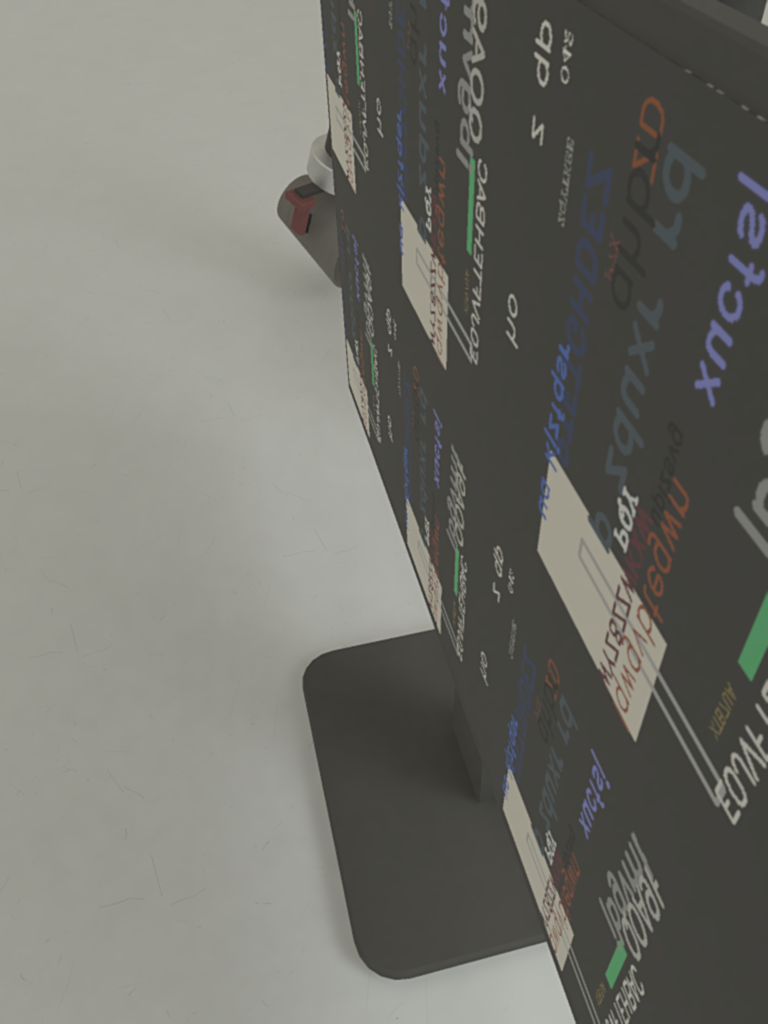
camera to the monitor located at (559, 495) distance pls
[mm] Roughly is fine. Just the number. -> 258
What is the distance between the camera and the point at (335, 633)? [mm] Roughly is fine. Just the number. -> 633
what is distance of the point at (472, 874) to the camera
[mm] Roughly is fine. Just the number. -> 492
Tell me which of the point at (667, 575) and the point at (754, 10) is more distant from the lens. -> point at (754, 10)
Tell me if the point at (560, 18) is nearer to the camera than 400 mm. -> yes
distance from camera to the point at (736, 1003)? [mm] Roughly is fine. Just the number. -> 204
